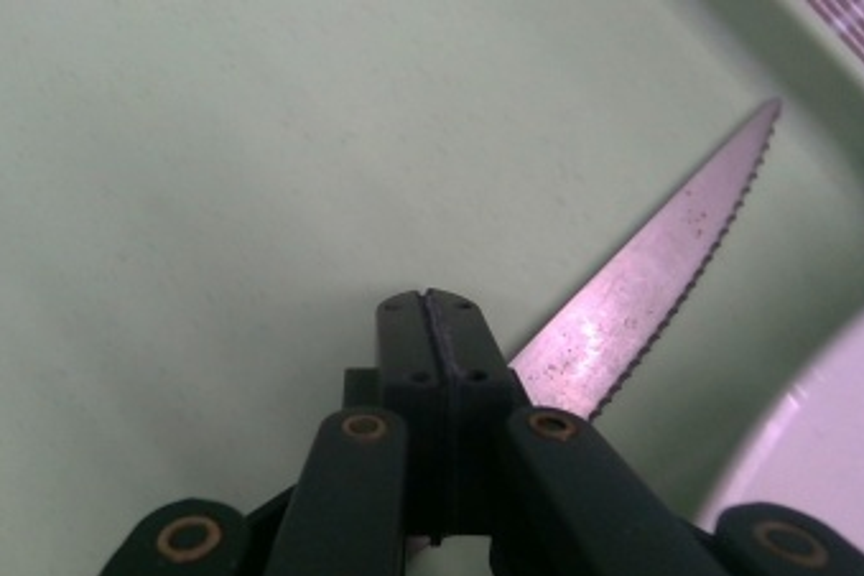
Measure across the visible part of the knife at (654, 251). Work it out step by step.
Physical size ~ 1.5 cm
Edge pixels: (634, 232), (692, 286)
Size in the image = sqrt((692 - 634)**2 + (286 - 232)**2) = 79 px
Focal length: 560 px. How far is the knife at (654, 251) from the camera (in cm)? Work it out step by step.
Distance = focal length * physical size / size in the image = 560 * 1.5 / 79 = 10.6 cm
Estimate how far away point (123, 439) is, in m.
0.114
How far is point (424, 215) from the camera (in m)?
0.110
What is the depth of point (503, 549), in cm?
7.3
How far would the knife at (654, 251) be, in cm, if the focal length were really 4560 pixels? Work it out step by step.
Distance = focal length * physical size / size in the image = 4560 * 1.5 / 79 = 86.6 cm
